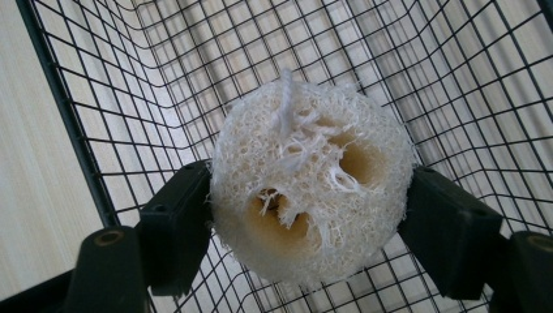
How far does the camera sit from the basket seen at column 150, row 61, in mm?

173 mm.

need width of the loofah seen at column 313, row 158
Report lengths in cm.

5.1 cm.

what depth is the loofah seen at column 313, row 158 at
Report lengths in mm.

68 mm.

